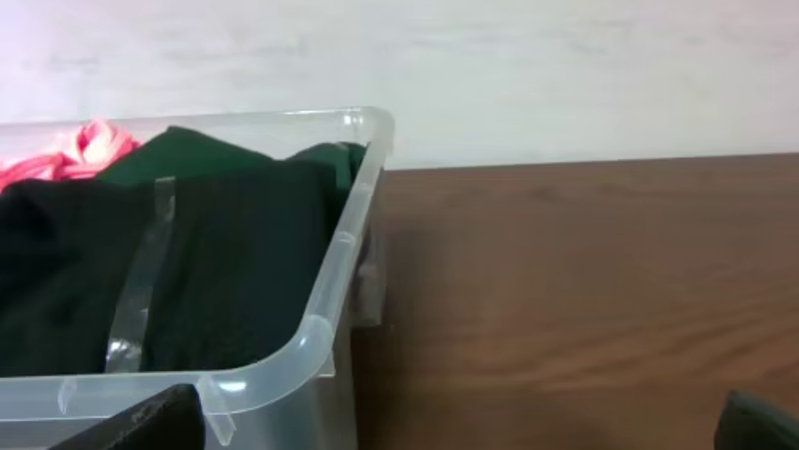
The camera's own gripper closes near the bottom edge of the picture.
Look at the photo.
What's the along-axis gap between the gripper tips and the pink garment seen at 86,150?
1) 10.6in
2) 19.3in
1)

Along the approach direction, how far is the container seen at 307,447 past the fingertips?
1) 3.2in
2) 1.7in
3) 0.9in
1)

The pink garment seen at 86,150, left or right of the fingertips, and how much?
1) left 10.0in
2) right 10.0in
1)

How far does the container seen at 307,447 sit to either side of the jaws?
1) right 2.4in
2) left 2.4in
2)

